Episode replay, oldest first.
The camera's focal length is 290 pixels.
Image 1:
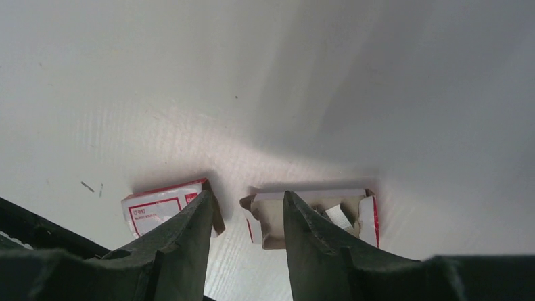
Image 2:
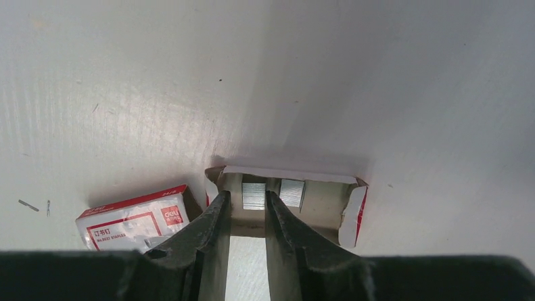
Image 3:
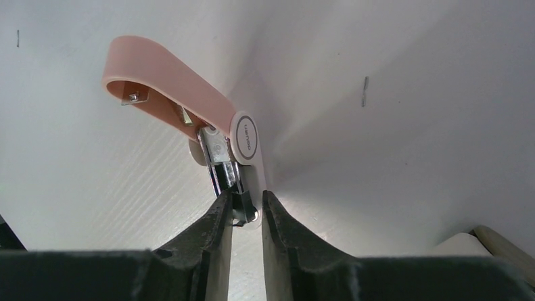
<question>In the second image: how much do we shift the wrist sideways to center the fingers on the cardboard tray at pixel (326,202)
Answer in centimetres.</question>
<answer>For the cardboard tray at pixel (326,202): 4.0 cm right.</answer>
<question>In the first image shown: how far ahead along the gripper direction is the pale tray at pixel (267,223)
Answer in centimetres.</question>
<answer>About 0.9 cm, forward only.</answer>
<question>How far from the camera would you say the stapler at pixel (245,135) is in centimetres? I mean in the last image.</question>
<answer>That's 13.8 cm.</answer>
